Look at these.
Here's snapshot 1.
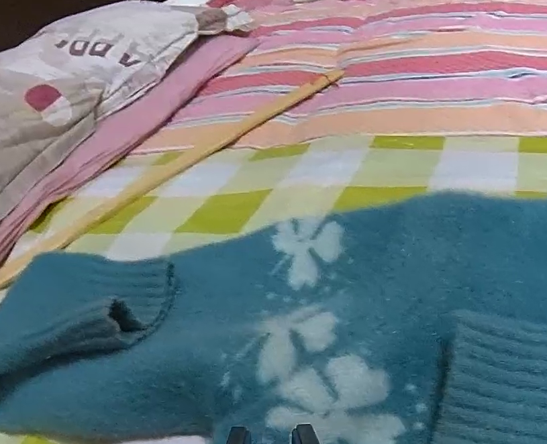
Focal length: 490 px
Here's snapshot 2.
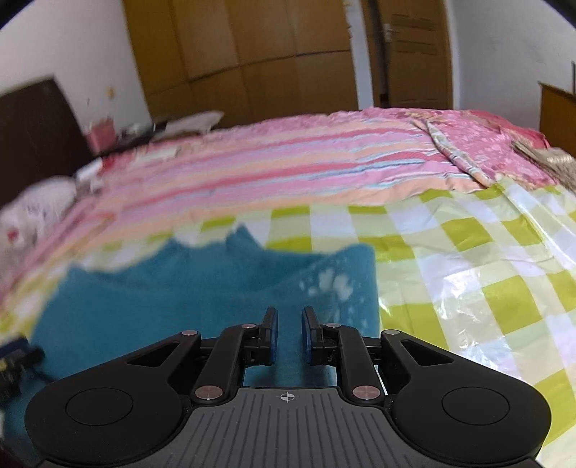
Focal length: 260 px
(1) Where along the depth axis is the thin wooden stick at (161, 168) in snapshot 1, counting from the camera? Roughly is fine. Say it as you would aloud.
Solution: Forty-six centimetres
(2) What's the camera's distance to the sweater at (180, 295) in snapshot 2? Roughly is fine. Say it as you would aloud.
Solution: Twenty-four centimetres
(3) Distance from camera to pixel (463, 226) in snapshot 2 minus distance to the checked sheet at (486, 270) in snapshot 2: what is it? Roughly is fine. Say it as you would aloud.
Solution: Six centimetres
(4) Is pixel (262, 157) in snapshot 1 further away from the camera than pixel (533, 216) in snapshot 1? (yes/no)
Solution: Yes
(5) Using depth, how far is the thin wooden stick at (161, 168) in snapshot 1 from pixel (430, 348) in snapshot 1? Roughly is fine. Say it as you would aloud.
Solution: Thirty-three centimetres
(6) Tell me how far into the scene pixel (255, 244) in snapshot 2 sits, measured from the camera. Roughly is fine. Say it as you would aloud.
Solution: Twenty-nine centimetres
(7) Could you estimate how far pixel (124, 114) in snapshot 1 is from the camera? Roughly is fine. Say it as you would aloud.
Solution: Fifty-six centimetres
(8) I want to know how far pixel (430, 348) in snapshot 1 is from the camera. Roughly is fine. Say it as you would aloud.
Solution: Nineteen centimetres
